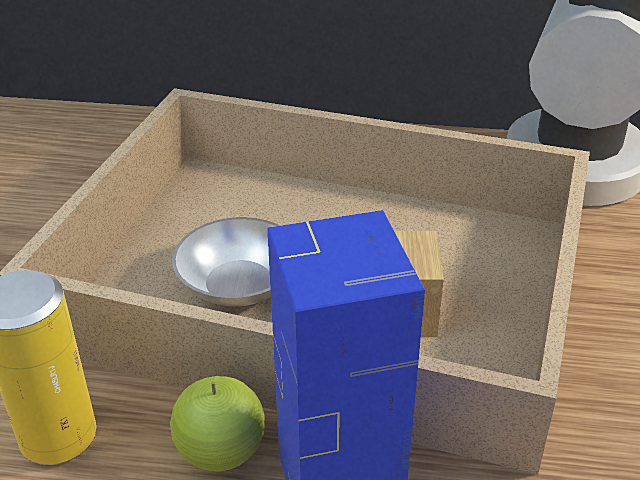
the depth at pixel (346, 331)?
43.6 centimeters from the camera.

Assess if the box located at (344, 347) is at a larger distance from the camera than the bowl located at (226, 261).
Nope

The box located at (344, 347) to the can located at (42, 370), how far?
They're about 20.5 centimeters apart.

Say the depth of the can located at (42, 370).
I'd say 53.3 centimeters.

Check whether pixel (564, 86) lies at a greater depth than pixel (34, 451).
Yep

